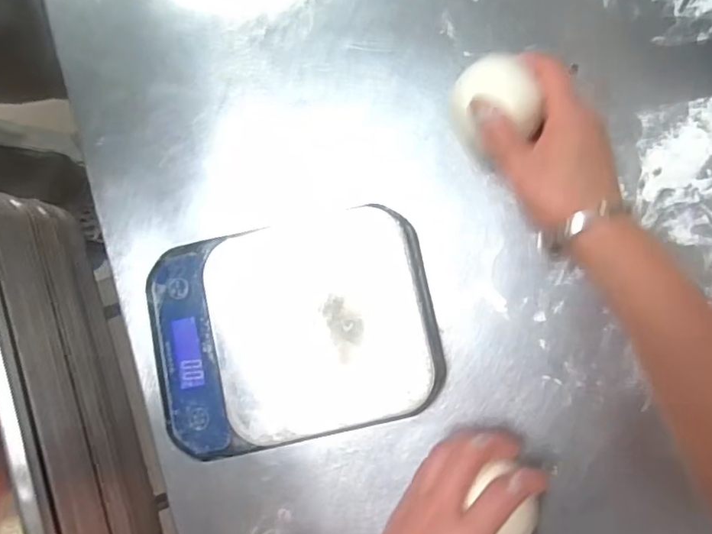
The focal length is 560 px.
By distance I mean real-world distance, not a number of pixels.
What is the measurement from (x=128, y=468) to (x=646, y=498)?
38.3 cm

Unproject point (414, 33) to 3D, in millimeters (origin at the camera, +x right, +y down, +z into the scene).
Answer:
(48, -190, 435)

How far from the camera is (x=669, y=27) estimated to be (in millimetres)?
407

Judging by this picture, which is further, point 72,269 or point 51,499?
point 72,269

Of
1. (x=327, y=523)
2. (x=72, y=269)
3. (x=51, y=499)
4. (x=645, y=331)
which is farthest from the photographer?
(x=72, y=269)

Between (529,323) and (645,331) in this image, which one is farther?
(529,323)

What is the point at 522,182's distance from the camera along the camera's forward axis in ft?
1.037

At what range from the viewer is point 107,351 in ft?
1.597

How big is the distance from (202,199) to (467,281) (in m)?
0.220

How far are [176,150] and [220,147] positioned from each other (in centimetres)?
3.6

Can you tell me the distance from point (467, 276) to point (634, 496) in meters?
0.196

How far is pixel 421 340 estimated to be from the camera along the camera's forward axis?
40.2 centimetres

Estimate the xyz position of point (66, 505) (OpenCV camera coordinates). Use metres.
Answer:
(-0.180, 0.148, 0.398)

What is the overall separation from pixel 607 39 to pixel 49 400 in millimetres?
486

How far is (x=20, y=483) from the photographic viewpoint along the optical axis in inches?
14.97

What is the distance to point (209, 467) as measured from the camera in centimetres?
45.1

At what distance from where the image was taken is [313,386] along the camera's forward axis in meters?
0.410

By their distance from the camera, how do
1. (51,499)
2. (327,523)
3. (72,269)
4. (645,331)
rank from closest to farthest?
(645,331) < (51,499) < (327,523) < (72,269)

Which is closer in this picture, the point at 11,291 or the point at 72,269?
the point at 11,291

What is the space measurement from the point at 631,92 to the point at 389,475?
35.0 centimetres

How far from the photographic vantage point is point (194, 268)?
1.435ft

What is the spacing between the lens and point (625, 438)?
0.399 meters

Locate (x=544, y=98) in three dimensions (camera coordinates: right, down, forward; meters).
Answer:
(0.117, -0.104, 0.326)
